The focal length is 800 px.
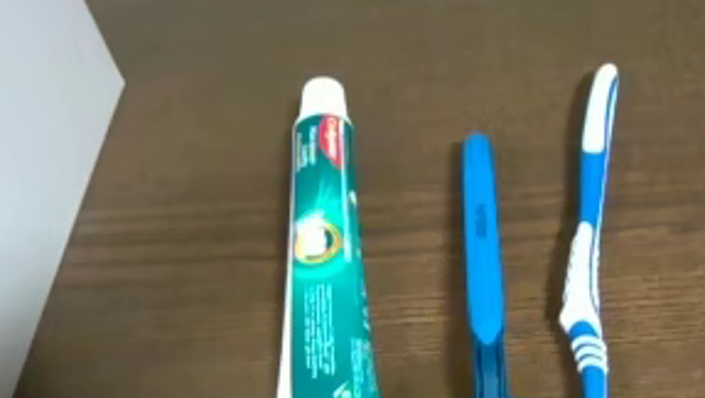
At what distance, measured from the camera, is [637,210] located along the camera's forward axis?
10.48 inches

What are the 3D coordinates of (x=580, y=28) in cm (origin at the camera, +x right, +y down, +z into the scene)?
(9.6, -7.1, 33.2)

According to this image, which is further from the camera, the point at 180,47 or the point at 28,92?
the point at 180,47

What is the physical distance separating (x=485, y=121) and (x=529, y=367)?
107 millimetres

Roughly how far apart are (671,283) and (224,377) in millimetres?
143

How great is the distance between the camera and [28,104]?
0.897 ft

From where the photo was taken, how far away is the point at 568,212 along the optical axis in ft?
0.886

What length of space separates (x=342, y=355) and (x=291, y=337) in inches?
0.71

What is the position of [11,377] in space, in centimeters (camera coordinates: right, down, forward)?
(-10.9, 5.7, 25.6)

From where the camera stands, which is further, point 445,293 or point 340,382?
point 445,293

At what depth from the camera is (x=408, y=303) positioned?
25.6cm

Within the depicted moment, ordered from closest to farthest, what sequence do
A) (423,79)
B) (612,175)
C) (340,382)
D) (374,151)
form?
1. (340,382)
2. (612,175)
3. (374,151)
4. (423,79)

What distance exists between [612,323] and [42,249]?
191 millimetres

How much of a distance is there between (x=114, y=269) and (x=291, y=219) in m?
0.070

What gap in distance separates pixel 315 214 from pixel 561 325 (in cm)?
8.5

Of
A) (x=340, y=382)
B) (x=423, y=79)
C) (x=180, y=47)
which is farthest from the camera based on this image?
(x=180, y=47)

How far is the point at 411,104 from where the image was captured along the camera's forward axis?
31.9 cm

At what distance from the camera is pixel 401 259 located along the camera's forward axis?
0.268 meters

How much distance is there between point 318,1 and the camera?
37.5 cm

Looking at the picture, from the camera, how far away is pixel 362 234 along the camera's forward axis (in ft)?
0.912

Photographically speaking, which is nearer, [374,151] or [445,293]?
[445,293]

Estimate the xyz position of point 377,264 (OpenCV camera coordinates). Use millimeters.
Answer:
(9, 22, 269)

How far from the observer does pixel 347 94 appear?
0.328m
